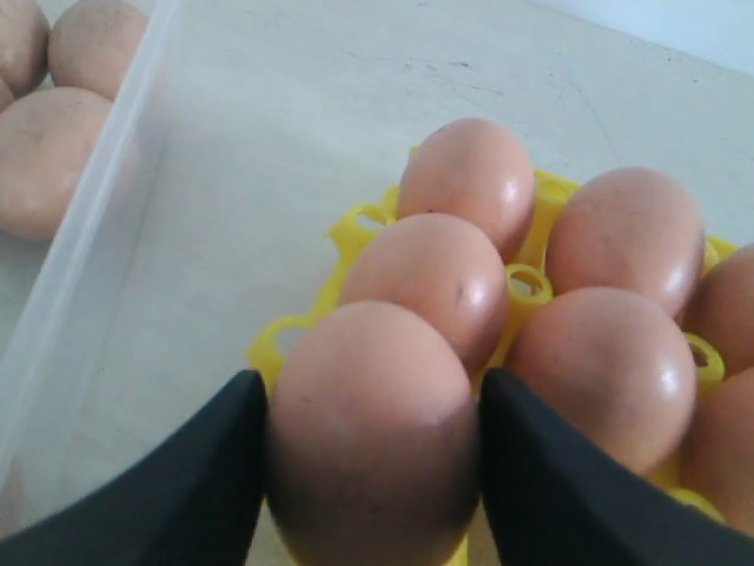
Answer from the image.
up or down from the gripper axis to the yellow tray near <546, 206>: Up
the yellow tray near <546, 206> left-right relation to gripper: Right
